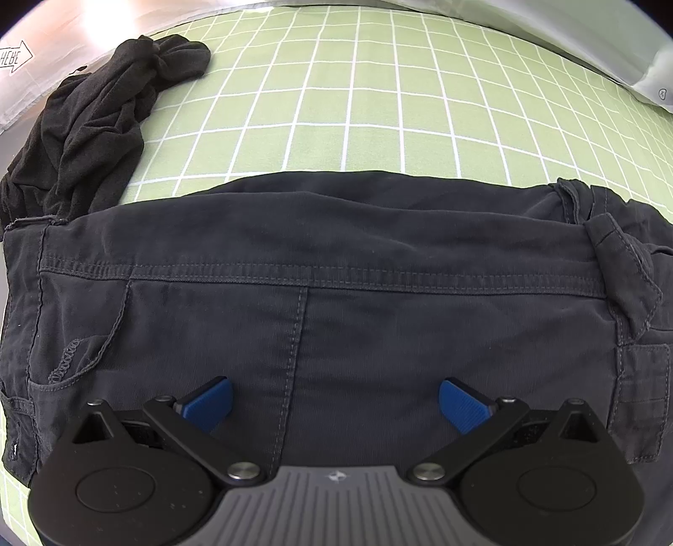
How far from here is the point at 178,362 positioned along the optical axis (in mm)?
141

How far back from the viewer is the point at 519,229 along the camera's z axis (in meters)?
0.151

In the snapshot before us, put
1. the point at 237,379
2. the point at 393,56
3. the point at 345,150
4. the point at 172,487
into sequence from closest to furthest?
the point at 172,487 < the point at 237,379 < the point at 345,150 < the point at 393,56

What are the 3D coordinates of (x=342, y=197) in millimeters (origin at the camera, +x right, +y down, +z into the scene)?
(4, -57, 167)

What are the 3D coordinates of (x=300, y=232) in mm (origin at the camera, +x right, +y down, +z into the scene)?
(-18, -35, 157)

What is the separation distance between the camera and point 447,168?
0.625ft

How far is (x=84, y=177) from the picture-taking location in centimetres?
17.8

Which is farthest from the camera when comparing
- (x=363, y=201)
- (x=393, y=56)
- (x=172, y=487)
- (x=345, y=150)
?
(x=393, y=56)

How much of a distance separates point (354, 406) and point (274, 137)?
0.619 ft

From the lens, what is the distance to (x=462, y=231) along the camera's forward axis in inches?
6.10

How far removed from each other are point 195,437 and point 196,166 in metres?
0.198

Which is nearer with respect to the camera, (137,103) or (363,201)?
(363,201)

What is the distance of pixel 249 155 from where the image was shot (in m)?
0.199

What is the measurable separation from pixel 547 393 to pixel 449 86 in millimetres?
255

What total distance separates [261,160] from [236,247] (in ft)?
0.263

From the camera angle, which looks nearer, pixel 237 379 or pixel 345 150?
pixel 237 379

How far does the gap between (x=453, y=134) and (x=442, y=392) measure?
0.186 m

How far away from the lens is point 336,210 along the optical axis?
159 mm

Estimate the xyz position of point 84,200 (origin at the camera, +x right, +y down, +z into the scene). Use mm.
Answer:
(-207, -82, 184)

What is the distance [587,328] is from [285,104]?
0.265 m

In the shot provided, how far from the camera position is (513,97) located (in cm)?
21.5

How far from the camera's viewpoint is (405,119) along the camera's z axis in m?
0.204
